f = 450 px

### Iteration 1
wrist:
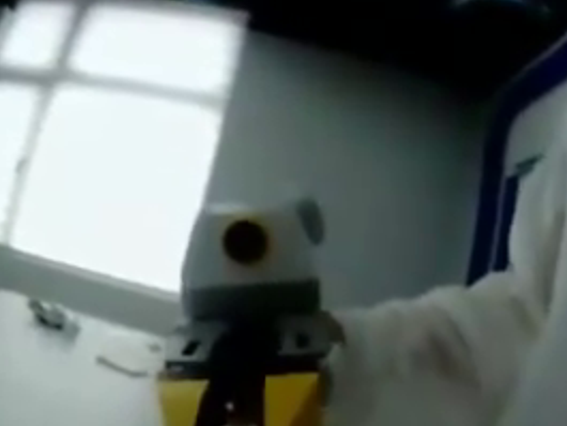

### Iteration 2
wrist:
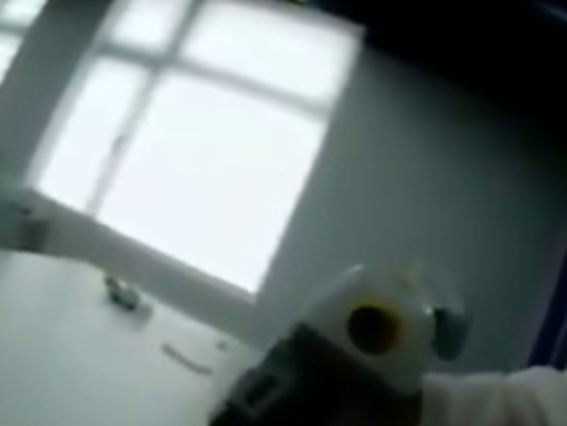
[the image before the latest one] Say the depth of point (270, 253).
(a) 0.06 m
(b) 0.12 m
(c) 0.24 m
c
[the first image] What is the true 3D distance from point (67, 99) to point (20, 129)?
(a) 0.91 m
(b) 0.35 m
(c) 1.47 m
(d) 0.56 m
b
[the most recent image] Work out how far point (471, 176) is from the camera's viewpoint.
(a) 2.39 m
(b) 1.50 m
a
